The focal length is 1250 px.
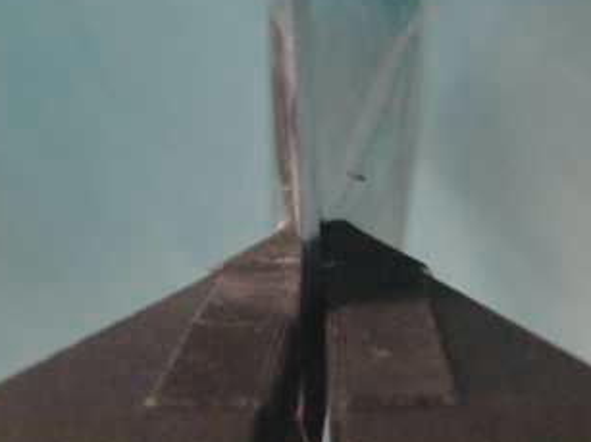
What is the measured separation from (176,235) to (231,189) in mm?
24

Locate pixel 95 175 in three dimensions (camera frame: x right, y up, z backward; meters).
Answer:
(-0.059, 0.013, -0.369)

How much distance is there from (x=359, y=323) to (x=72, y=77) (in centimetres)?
26.4

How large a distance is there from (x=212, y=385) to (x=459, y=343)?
2.2 cm

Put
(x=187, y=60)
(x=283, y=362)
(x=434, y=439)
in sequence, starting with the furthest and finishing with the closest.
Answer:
(x=187, y=60) > (x=283, y=362) > (x=434, y=439)

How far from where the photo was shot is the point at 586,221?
318 mm

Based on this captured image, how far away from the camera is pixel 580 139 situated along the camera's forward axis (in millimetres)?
312

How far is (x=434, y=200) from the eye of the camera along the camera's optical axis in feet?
1.088

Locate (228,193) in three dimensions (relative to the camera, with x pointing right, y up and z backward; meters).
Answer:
(-0.019, 0.008, -0.355)

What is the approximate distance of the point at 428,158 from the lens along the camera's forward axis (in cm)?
32.9

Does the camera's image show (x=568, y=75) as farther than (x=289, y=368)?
Yes

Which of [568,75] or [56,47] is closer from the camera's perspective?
[568,75]

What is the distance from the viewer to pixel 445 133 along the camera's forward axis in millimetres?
325

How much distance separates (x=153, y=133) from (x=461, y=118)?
0.091m

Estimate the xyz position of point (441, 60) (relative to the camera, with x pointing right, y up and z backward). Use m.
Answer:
(0.037, 0.041, -0.319)

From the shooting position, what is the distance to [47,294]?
15.24 inches

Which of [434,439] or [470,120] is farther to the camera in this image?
[470,120]

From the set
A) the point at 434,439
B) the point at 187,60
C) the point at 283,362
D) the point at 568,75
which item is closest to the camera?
the point at 434,439

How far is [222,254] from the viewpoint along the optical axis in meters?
0.364

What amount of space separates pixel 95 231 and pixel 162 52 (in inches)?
2.38

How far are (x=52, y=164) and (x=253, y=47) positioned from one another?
3.01 inches

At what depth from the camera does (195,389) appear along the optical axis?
96mm

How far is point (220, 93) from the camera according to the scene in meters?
0.345
